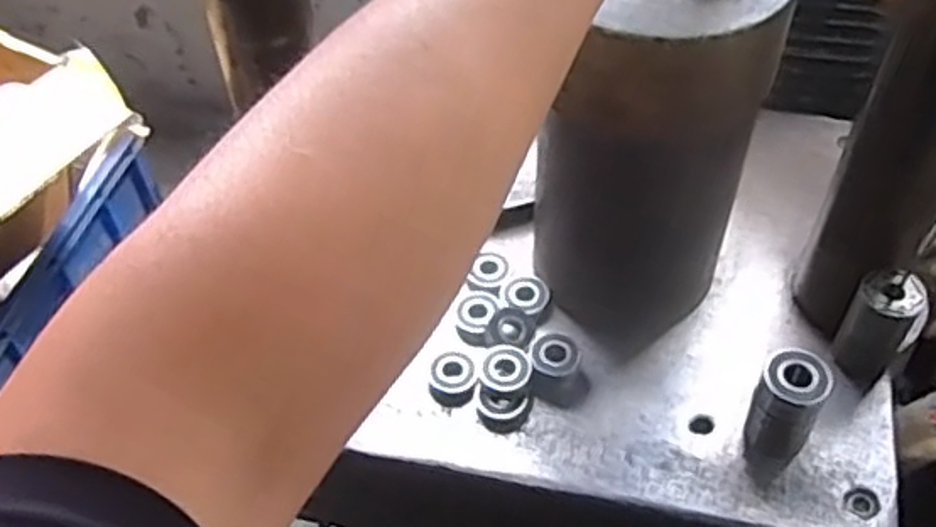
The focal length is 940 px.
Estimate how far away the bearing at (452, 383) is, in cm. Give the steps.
Edges: (452, 352), (452, 408)
Actual size ≈ 3.8 cm
Size in the image = 408 - 352 = 56 px
Depth = focal length * actual size / size in the image = 940 * 3.8 / 56 = 63.8 cm
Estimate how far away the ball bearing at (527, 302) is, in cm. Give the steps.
Edges: (505, 285), (549, 313)
Actual size ≈ 3.7 cm
Size in the image = sqrt((549 - 505)^2 + (313 - 285)^2) = 52 px
Depth = focal length * actual size / size in the image = 940 * 3.7 / 52 = 66.9 cm
